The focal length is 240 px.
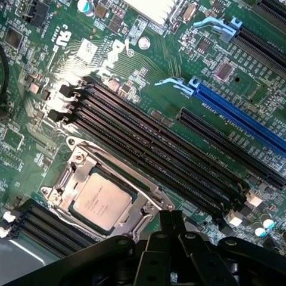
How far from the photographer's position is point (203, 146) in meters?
0.168

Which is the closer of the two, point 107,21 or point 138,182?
point 107,21

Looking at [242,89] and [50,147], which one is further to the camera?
[50,147]

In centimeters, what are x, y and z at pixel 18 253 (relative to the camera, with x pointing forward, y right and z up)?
(21.6, -11.4, -10.1)

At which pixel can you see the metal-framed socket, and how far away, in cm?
(68,179), 19.3 cm

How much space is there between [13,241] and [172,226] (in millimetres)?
176

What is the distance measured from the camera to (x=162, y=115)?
16.8 centimetres

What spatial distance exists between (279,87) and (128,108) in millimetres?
101

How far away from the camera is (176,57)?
0.509 ft

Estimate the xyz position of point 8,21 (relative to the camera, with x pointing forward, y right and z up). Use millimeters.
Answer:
(171, -96, 87)

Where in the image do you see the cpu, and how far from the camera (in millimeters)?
(100,201), 189 millimeters

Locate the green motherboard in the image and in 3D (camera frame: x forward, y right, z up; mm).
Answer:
(158, 71), at (160, 11, 49)

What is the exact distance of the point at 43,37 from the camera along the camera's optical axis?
16.9 centimetres

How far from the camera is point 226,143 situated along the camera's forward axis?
15.5cm

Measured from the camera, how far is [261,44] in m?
0.134

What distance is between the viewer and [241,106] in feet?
0.510

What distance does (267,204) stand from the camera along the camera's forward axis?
171 mm

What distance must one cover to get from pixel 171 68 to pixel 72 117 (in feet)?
0.264

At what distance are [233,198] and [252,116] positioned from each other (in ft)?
0.195

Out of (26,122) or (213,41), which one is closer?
(213,41)
